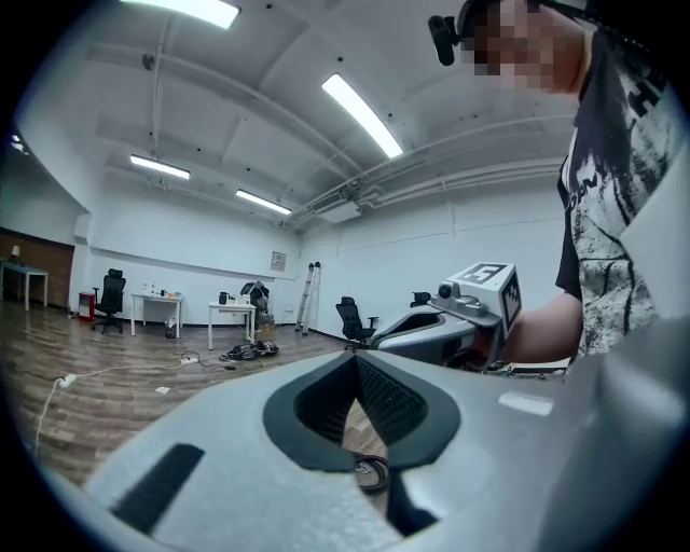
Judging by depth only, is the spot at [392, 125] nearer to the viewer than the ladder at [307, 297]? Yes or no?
yes
